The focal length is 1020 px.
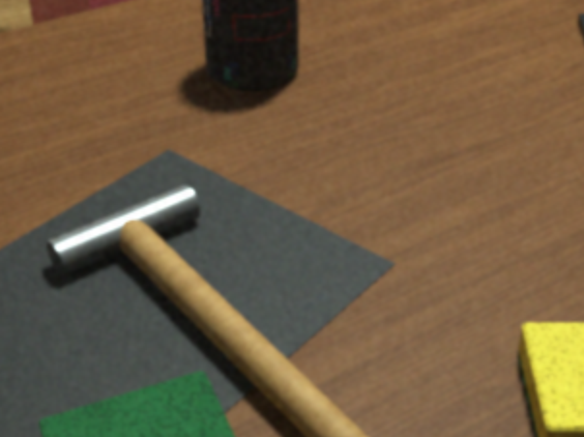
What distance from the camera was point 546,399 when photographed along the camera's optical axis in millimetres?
598

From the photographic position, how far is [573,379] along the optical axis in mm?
610

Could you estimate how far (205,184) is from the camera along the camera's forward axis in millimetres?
820

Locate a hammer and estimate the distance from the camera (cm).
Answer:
[240,343], 64.6 cm

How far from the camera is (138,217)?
2.450ft

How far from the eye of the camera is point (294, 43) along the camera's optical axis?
92.9cm

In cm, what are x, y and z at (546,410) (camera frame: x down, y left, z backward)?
(11.4, -15.0, -59.1)

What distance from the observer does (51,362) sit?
0.669 meters

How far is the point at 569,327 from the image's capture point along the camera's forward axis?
64.6 centimetres

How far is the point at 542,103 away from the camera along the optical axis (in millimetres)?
920
